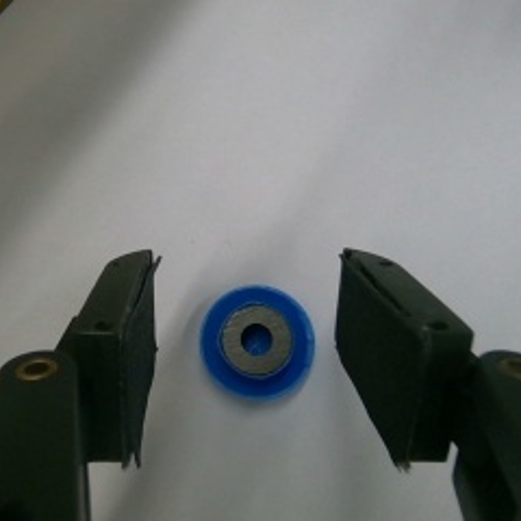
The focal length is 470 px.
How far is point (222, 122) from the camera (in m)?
0.15
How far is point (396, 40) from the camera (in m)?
0.16
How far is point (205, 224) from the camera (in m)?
0.14
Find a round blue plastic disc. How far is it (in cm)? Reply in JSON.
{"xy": [259, 385], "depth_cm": 11.6}
